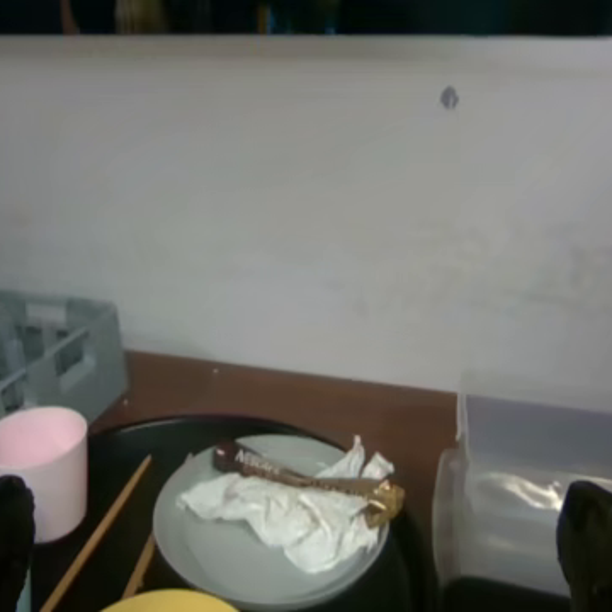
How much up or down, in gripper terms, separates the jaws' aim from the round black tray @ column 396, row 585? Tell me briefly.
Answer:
About 28.3 centimeters down.
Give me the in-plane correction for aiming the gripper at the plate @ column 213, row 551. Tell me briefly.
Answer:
That's 6.3 centimeters left and 28.0 centimeters down.
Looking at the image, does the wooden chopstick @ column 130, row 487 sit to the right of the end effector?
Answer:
no
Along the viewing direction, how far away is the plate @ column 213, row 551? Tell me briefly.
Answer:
Around 42.7 centimeters.
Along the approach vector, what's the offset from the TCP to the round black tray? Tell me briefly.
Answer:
About 21.0 centimeters, forward only.
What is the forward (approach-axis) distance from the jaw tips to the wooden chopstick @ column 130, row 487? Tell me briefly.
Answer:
The wooden chopstick @ column 130, row 487: 30.4 centimeters.
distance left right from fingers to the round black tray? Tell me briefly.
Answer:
7.5 centimeters right or so.
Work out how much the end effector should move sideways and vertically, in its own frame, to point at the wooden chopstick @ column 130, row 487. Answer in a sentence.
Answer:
It's 14.7 centimeters left and 27.8 centimeters down in the gripper's frame.
